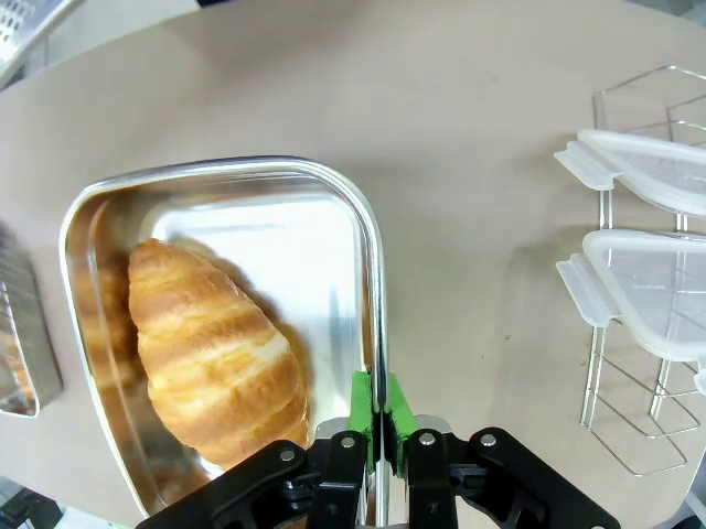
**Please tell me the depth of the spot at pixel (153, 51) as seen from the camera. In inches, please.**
Approximately 12.3 inches.

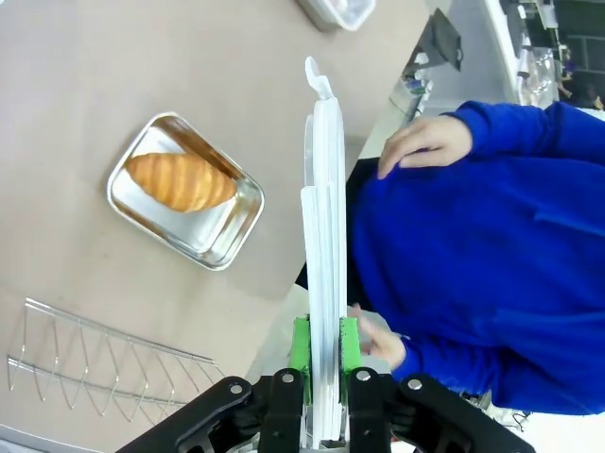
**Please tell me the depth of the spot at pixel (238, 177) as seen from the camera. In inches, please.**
Approximately 17.0 inches.

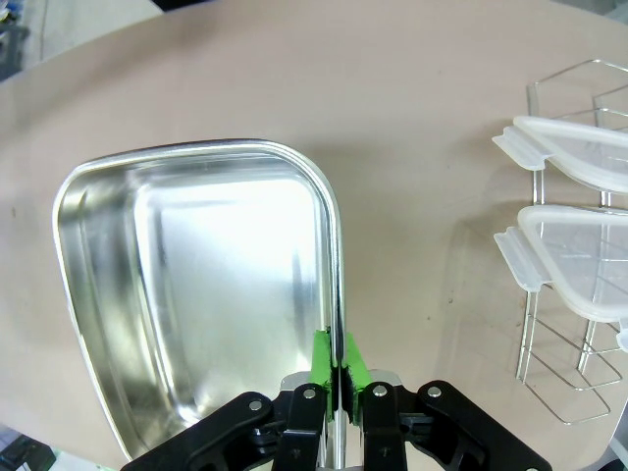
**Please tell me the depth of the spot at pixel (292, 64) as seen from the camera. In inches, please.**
Approximately 11.3 inches.

